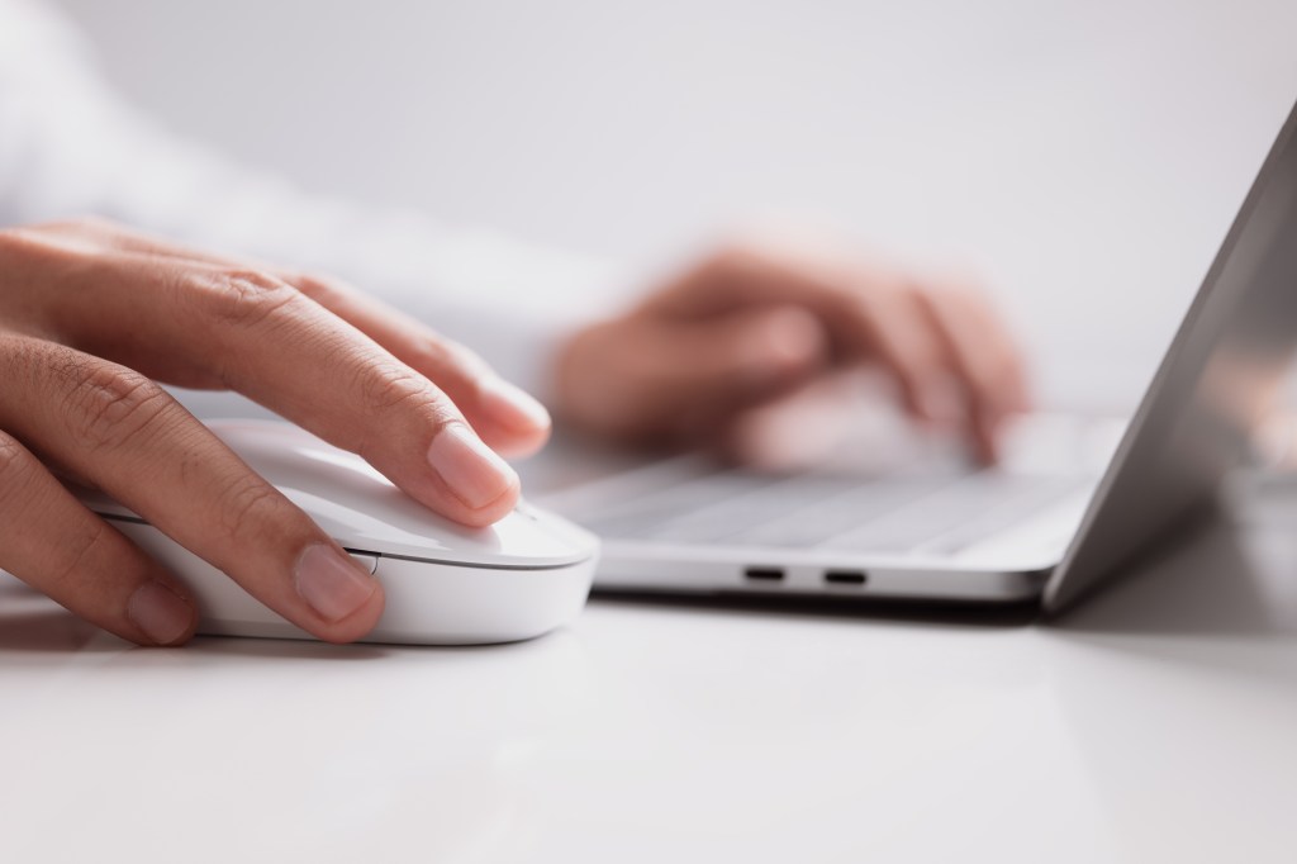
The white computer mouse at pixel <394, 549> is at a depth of 0.277 m.
